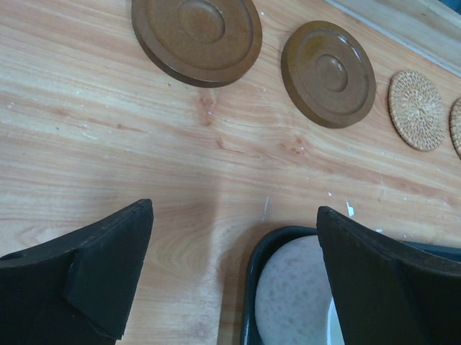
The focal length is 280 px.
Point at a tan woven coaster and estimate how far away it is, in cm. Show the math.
Location: (415, 100)
Edges: (409, 70), (424, 150)
Size in pixels = sqrt((424 - 409)**2 + (150 - 70)**2) = 81 px
Actual size ~ 9.7 cm
Depth = focal length * actual size / size in pixels = 280 * 9.7 / 81 = 33.5 cm
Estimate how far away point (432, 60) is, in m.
0.36
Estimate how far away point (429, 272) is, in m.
0.06
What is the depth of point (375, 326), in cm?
8.6
